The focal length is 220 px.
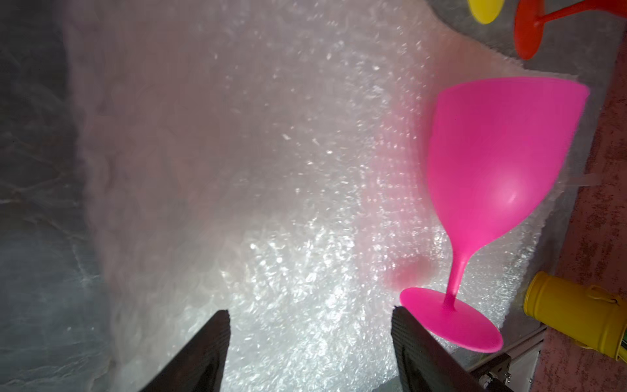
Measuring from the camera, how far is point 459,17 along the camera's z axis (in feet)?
0.714

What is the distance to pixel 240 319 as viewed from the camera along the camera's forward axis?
0.481 ft

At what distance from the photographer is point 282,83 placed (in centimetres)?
12.2

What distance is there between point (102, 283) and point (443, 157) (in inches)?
8.84

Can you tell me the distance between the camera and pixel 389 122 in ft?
0.512

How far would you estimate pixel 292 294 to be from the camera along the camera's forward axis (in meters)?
0.154

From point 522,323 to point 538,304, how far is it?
6.4 cm

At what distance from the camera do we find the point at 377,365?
0.678 ft

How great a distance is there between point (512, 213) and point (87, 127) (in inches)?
10.07

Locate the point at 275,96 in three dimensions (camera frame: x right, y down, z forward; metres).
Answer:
(-0.020, -0.051, 0.123)

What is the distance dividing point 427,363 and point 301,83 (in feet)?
0.424

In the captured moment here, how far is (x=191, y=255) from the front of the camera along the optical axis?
0.136 meters

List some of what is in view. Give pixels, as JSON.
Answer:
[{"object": "yellow container", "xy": [573, 312]}]

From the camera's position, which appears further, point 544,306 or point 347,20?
point 544,306

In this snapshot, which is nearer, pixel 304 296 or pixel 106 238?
pixel 106 238

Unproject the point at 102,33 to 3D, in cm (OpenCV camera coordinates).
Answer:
(-10.2, -7.3, 10.7)

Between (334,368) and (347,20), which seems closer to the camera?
(347,20)

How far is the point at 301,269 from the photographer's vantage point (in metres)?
0.153
